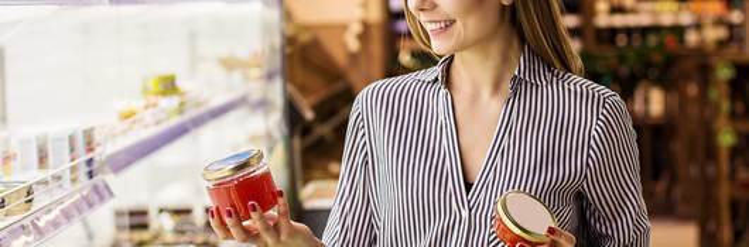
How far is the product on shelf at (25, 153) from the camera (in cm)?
188.2
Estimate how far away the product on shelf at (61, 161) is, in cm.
196.0
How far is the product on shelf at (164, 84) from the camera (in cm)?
286.1
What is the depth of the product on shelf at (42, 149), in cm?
192.7
